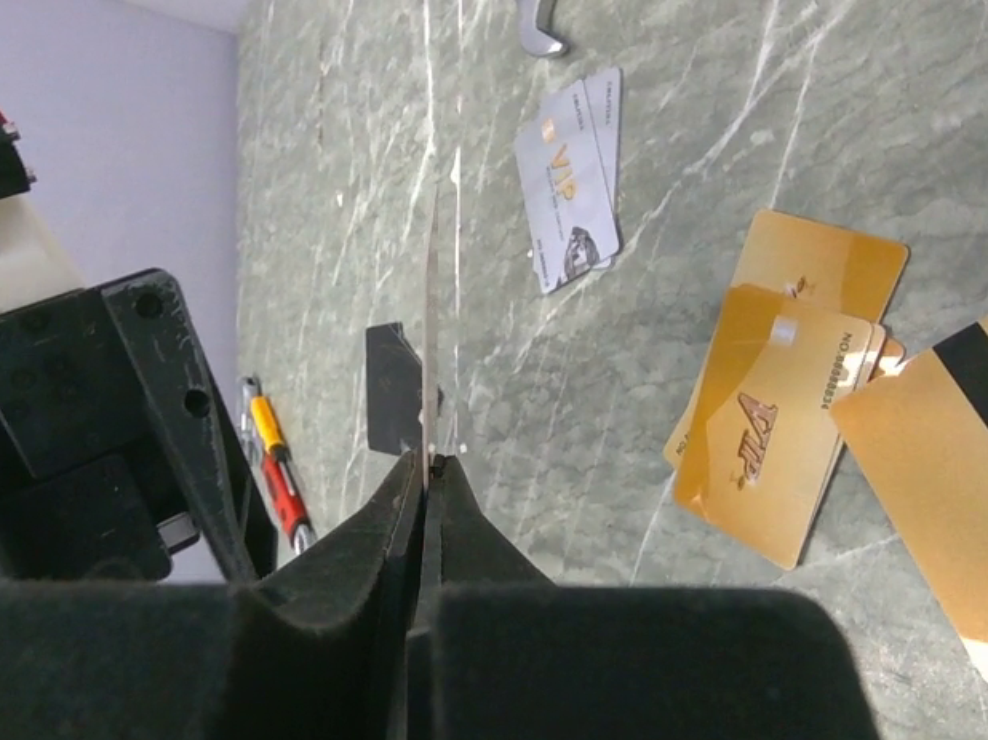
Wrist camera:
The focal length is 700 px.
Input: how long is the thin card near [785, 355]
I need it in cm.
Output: Maybe 8.5 centimetres.
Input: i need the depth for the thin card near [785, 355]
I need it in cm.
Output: 23.1 centimetres or so.
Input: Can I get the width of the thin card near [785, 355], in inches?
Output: About 2.0 inches across.
